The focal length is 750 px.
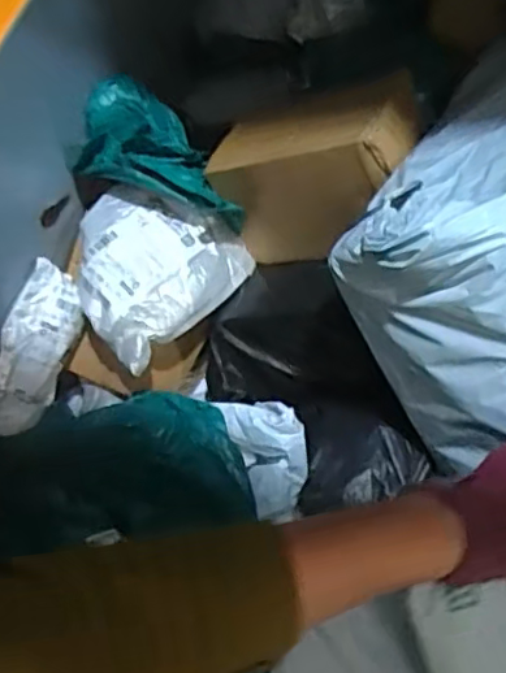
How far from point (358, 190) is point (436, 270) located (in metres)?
0.165

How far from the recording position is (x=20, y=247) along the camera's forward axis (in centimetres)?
77.7

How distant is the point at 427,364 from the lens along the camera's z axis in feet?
1.682

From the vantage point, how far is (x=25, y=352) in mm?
704

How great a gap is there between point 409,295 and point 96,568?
25.1cm

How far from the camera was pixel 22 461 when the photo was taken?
68.6 centimetres

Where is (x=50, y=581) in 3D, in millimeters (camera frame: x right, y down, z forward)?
(-98, 118, 354)

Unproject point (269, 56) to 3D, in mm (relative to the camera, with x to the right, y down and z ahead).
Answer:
(16, -287, 777)

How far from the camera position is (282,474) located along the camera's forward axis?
25.96 inches

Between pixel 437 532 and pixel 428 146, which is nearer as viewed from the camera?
pixel 437 532

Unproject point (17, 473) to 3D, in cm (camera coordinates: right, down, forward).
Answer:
(-21.8, 12.7, 68.0)

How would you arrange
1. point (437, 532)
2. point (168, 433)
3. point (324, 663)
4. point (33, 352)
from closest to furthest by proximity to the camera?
point (437, 532)
point (324, 663)
point (168, 433)
point (33, 352)

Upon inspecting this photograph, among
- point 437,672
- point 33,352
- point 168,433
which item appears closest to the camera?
point 437,672

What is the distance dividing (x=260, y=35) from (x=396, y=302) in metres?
0.413

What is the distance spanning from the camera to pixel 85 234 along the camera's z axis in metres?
0.699

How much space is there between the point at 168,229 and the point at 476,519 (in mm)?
394

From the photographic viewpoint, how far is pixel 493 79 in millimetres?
616

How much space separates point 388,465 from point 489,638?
157 mm

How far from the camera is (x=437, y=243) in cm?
43.2

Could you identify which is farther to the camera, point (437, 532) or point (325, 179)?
point (325, 179)

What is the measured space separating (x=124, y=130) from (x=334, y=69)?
21.6 cm

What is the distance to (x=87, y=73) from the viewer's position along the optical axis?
74.1 centimetres

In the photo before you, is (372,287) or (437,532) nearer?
(437,532)
